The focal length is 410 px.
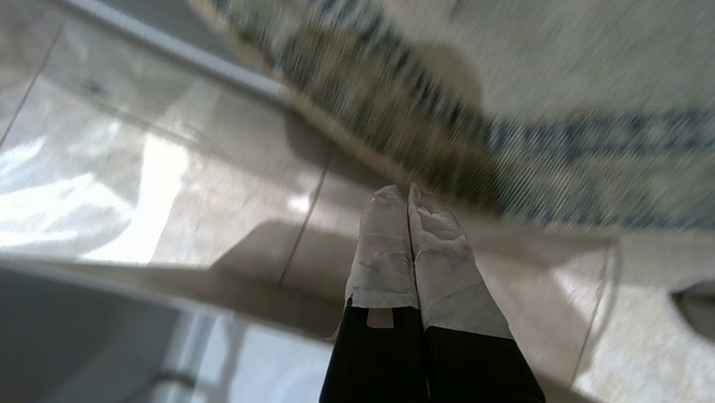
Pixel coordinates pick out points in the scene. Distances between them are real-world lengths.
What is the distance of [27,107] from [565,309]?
2.111 ft

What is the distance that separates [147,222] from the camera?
462 mm

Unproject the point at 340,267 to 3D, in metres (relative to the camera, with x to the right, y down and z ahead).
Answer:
(-0.018, 0.072, 0.460)

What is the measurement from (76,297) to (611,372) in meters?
0.517

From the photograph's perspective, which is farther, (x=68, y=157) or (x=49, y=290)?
(x=68, y=157)

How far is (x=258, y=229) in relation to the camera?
1.530 ft

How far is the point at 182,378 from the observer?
1.426 feet

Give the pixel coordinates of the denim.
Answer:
(601, 97)

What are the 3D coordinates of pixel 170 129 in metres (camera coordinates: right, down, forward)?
(-0.206, -0.079, 0.468)

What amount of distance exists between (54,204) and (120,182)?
74 mm

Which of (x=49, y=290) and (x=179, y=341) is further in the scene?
(x=179, y=341)

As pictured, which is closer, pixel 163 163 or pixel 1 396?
pixel 1 396

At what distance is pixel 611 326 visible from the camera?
1.501ft

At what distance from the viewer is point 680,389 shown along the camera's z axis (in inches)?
17.64

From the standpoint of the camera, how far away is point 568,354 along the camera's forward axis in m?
0.451

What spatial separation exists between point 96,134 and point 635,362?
2.163 ft

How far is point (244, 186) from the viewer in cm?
47.2

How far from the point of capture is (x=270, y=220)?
0.468 m
